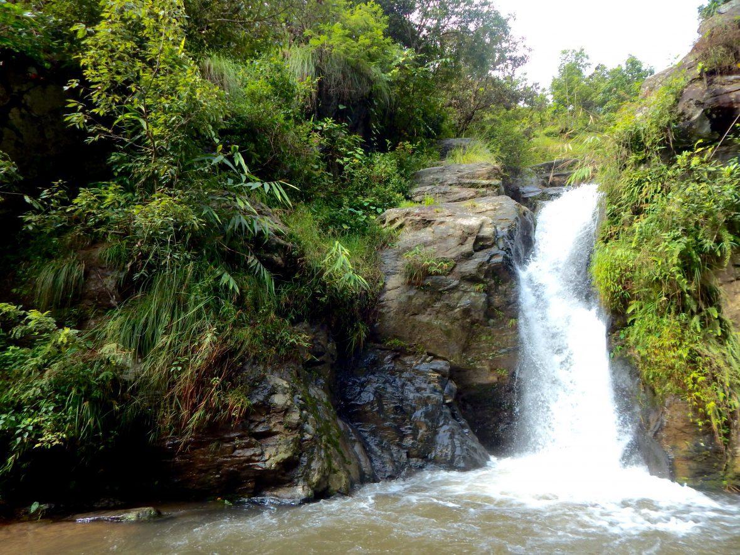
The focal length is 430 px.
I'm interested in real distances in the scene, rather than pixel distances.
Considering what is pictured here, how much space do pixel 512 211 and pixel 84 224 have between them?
267 inches

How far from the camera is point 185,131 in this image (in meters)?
5.14

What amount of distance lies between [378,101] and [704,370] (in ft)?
27.6

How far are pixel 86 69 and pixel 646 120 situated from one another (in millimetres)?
8667

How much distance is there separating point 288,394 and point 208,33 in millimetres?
5632

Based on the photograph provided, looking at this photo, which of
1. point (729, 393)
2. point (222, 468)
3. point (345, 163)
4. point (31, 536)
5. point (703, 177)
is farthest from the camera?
point (345, 163)

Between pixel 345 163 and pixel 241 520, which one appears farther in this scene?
pixel 345 163

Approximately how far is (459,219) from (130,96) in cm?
533

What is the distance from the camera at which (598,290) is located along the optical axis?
673cm

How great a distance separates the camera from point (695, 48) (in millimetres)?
7859

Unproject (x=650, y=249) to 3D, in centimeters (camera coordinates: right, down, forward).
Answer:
(395, -40, 605)

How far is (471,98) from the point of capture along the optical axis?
14227 mm

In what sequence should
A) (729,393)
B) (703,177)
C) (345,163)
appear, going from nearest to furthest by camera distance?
(729,393)
(703,177)
(345,163)

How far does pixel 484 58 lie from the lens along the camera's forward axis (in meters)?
14.7

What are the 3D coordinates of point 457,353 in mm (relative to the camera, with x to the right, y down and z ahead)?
(1315, 1140, 6453)

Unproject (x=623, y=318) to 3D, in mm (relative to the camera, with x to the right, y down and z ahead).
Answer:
(3761, 615, 6383)

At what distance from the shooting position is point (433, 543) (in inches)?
140

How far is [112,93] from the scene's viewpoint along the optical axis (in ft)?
16.2

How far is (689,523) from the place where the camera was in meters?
4.10

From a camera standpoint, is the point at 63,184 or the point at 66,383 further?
the point at 63,184

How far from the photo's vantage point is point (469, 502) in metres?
4.46

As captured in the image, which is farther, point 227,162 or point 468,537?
point 227,162

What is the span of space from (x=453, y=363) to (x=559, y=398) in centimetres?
169
